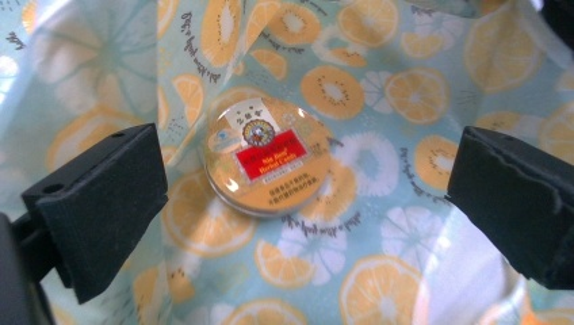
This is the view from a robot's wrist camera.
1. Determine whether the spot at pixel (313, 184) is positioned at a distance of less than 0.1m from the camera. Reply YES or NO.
NO
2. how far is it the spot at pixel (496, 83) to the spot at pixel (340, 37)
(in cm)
11.8cm
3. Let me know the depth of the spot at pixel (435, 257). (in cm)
17.4cm
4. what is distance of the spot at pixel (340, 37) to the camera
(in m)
0.242m
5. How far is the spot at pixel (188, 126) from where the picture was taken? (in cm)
17.5cm
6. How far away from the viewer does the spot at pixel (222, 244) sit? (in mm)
159mm
